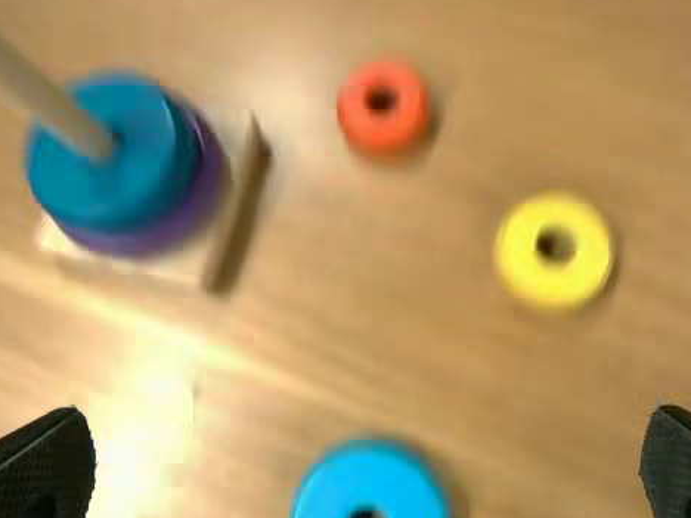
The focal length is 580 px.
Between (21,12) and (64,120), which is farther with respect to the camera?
(21,12)

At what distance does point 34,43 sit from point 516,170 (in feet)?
0.894

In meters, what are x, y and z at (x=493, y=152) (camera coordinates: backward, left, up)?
(-0.269, -0.071, 0.051)

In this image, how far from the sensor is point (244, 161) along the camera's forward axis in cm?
26.6

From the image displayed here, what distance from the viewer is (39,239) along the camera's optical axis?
267mm

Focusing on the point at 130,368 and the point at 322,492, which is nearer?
the point at 322,492

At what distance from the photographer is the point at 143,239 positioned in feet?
0.775

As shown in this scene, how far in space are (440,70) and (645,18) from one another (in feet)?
0.348

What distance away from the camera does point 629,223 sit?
252 millimetres

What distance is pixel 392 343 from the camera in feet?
0.832

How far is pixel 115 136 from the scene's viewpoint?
0.741ft

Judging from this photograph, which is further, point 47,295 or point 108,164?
point 47,295

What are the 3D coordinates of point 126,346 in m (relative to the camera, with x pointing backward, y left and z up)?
(-0.269, 0.101, -0.040)

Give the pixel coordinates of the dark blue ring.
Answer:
[121, 197]

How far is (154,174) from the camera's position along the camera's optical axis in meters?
0.219

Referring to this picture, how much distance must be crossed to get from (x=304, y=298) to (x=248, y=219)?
0.158ft

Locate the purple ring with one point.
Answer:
(205, 191)

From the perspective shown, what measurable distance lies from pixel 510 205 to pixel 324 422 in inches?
5.02

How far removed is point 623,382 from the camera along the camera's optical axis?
23.7 centimetres
